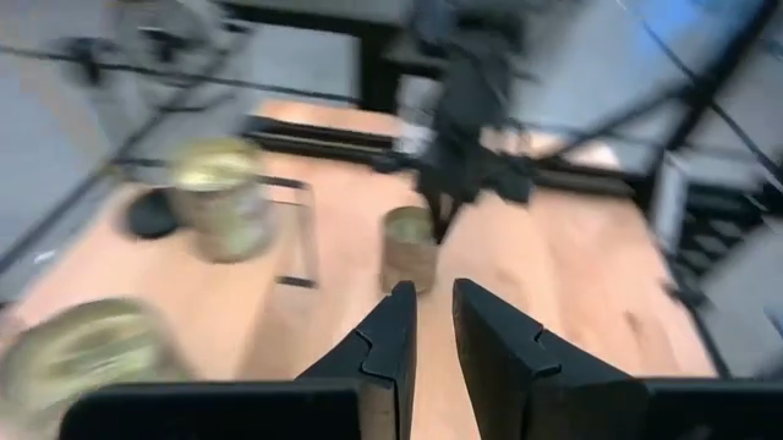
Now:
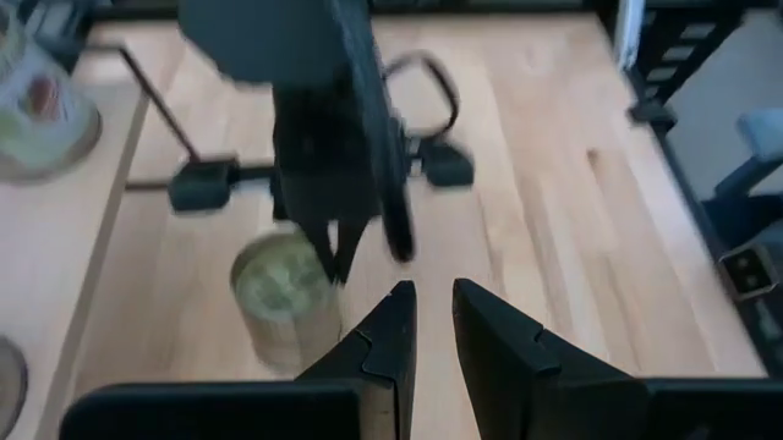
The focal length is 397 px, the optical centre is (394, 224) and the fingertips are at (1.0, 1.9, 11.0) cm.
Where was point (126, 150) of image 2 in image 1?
[281, 256]
